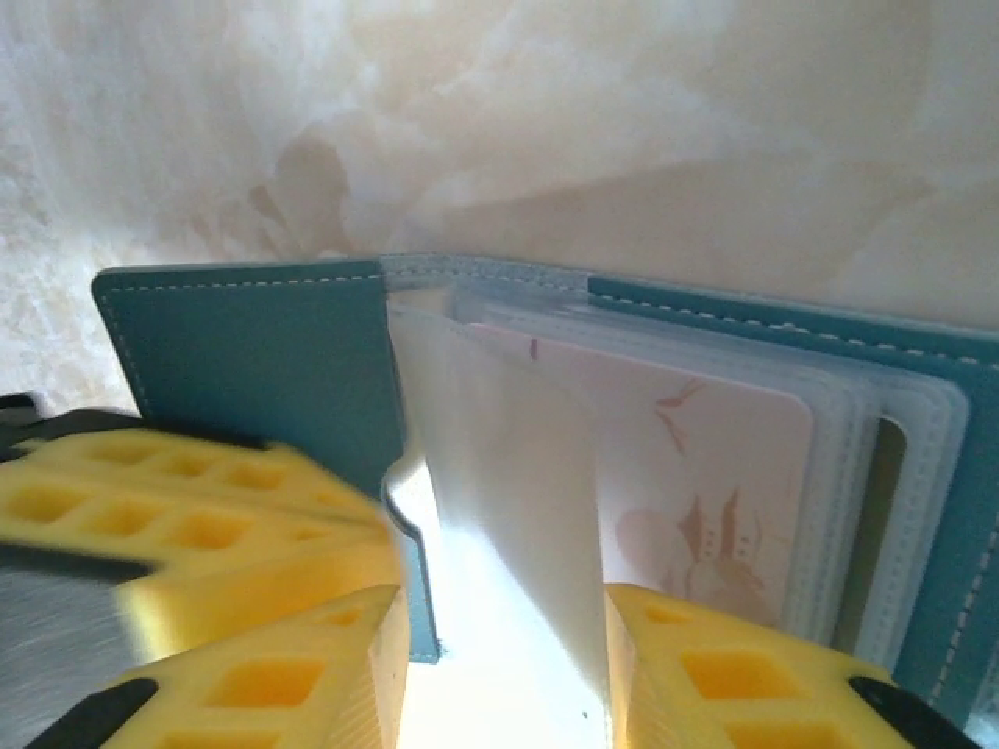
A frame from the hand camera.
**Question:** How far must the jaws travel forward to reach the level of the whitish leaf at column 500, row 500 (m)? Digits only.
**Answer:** 0.021

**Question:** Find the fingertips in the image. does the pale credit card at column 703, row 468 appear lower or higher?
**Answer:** higher

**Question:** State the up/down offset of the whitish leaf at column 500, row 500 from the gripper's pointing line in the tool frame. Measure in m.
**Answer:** up by 0.005

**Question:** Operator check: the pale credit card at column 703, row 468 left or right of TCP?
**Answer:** right

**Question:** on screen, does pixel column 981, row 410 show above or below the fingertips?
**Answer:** above

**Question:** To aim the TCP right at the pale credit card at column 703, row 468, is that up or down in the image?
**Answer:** up

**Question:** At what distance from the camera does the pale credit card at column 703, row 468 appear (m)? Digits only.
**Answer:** 0.081

